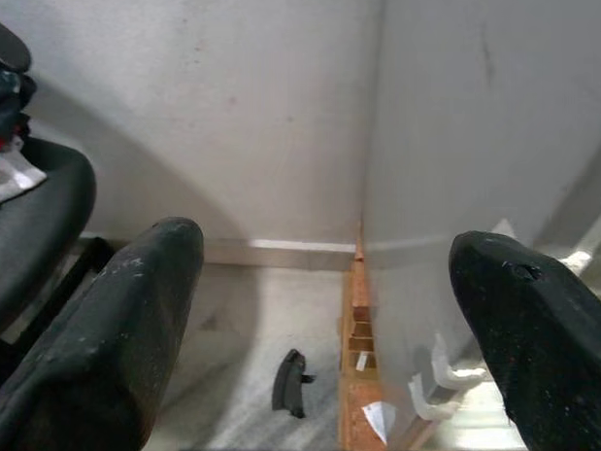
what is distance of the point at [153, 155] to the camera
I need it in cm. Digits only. 74.2
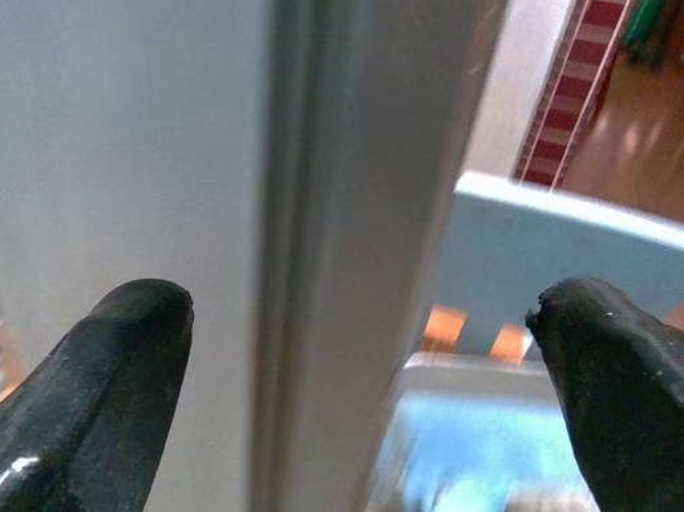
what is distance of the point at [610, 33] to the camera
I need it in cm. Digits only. 76.1
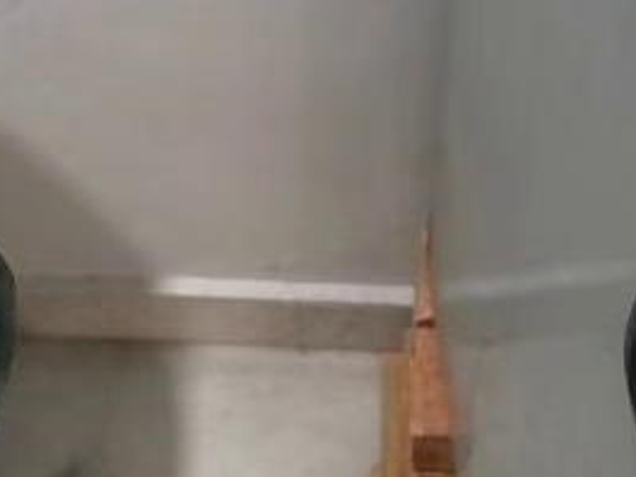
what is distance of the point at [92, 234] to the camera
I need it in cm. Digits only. 85.7
